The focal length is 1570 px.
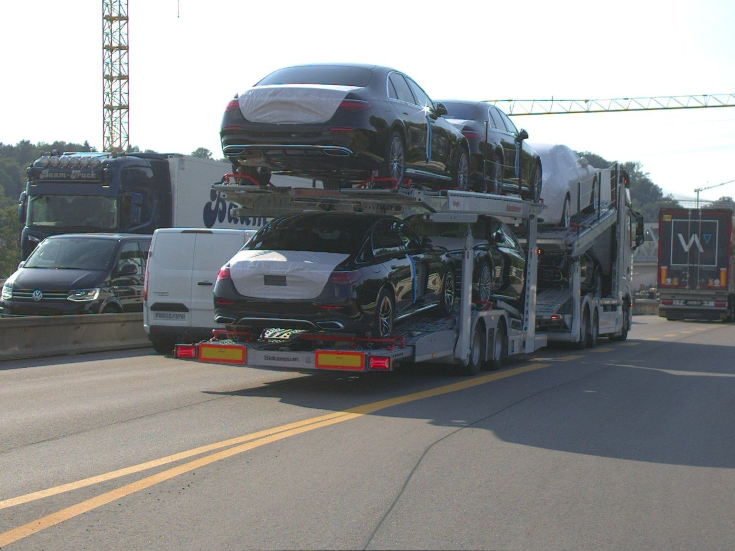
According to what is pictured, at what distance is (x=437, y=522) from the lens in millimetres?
9017

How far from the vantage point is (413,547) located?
27.5ft

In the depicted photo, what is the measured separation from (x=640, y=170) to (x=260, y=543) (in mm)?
26886

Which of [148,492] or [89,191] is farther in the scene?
[89,191]

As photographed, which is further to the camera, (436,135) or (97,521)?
(436,135)

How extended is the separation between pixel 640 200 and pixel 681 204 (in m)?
22.9

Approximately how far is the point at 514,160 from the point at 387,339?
6.69m

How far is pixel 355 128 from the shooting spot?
16.8 m

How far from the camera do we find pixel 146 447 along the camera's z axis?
1228 cm

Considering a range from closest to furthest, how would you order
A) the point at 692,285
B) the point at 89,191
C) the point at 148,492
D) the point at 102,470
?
the point at 148,492 < the point at 102,470 < the point at 89,191 < the point at 692,285

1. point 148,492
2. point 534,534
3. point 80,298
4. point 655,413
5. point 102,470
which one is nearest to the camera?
point 534,534

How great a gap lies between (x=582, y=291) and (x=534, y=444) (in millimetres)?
16098

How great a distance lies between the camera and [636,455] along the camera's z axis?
12361mm

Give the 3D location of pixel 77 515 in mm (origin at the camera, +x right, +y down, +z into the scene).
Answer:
(-1646, 1359, 8957)

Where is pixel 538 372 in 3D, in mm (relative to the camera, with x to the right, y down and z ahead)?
(2401, 1353, 22109)

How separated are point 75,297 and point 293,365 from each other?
10531 millimetres

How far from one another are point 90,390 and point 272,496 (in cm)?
775

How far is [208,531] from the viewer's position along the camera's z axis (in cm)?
858

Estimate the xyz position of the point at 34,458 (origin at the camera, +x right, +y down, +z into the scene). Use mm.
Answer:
(-2384, 1308, 11288)

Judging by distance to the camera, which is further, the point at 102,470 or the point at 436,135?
the point at 436,135

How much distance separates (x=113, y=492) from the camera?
999cm

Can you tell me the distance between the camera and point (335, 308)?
16.8 m

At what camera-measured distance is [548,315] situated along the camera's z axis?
87.7 ft
